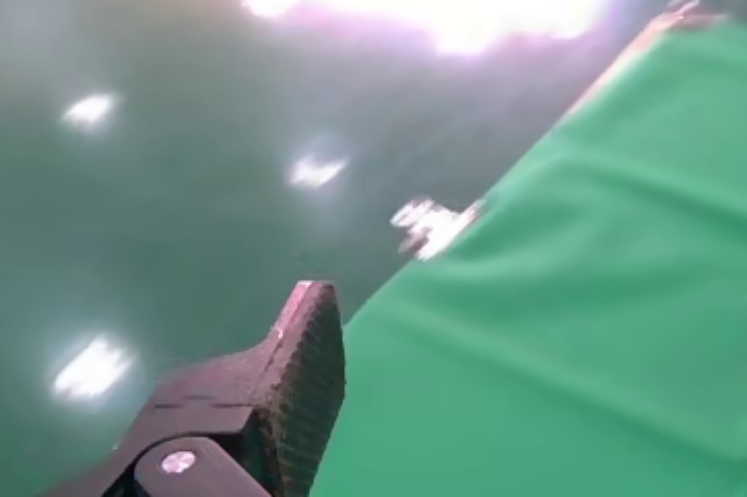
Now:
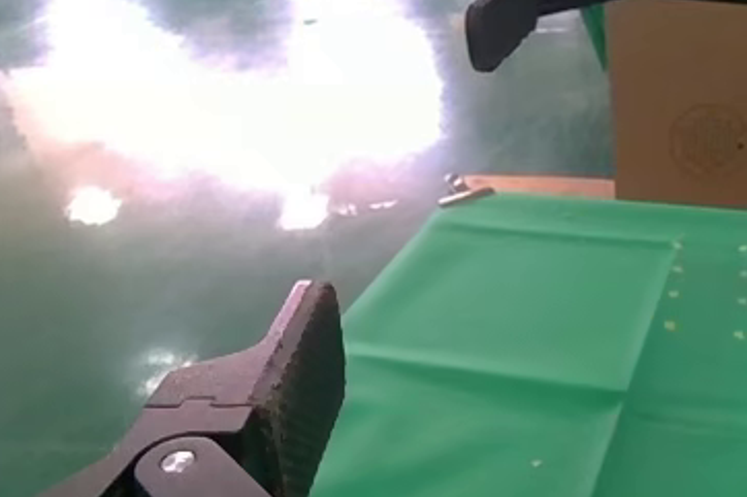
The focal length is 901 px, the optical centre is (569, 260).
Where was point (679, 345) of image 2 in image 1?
out of view
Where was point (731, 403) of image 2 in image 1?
out of view
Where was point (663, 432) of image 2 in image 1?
out of view
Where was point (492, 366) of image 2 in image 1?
[713, 194]
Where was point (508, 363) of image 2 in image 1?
[730, 195]
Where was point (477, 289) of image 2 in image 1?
[702, 117]
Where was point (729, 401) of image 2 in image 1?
out of view
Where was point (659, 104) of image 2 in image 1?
out of view
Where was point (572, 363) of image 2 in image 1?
out of view
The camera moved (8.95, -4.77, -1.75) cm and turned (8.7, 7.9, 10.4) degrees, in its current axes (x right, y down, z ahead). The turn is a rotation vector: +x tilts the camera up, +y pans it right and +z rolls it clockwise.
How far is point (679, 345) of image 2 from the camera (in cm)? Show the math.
In image 1: out of view, so can't triangulate
Depth ~ 87.7 cm
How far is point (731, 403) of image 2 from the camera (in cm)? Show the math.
In image 1: out of view, so can't triangulate
Depth ~ 80.7 cm
